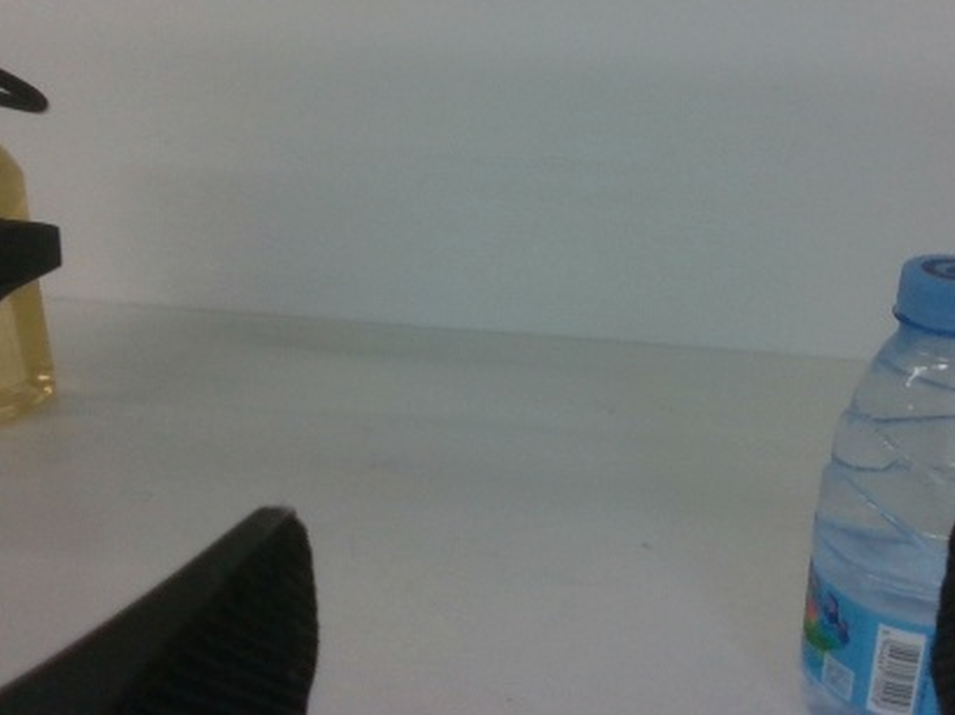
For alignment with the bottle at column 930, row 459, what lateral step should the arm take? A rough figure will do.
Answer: right 95 millimetres
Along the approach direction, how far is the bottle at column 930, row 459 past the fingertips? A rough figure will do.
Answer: 174 millimetres
